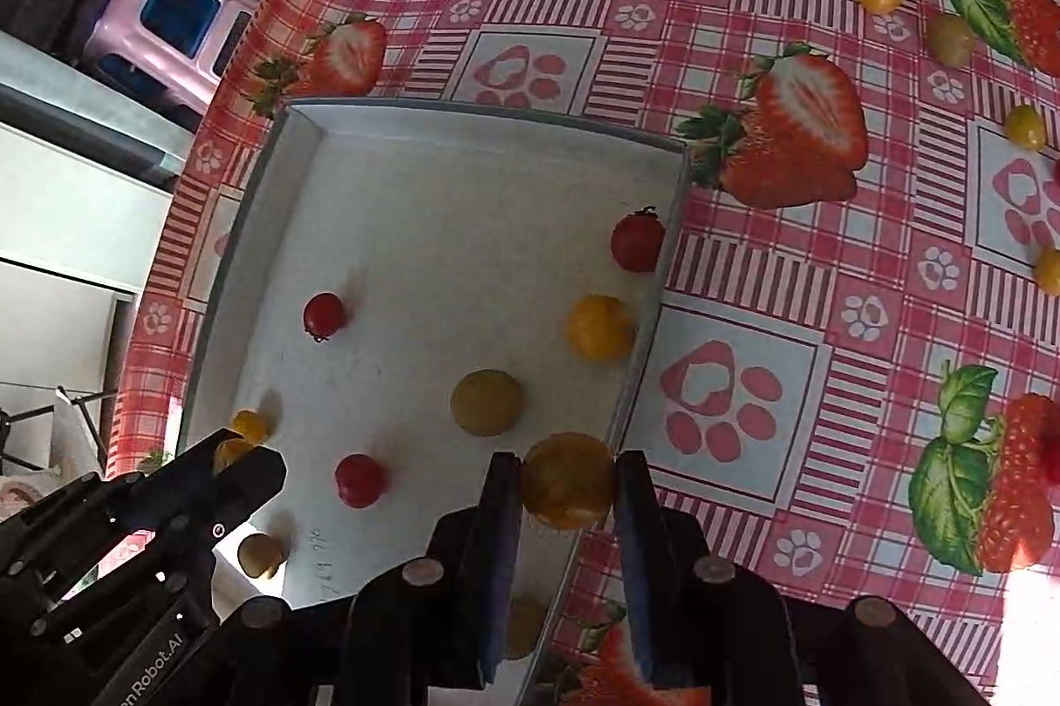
Query: the spot where the red tomato at pixel (638,238) is: what camera-relative move (left/right, up/down, forward/back) gets the pale round fruit at pixel (488,399) there? A rough figure will do.
Result: 55 mm right, then 59 mm up, then 1 mm forward
Query: Is the pale round fruit at pixel (488,399) over 10 mm wide? True or false?
Result: true
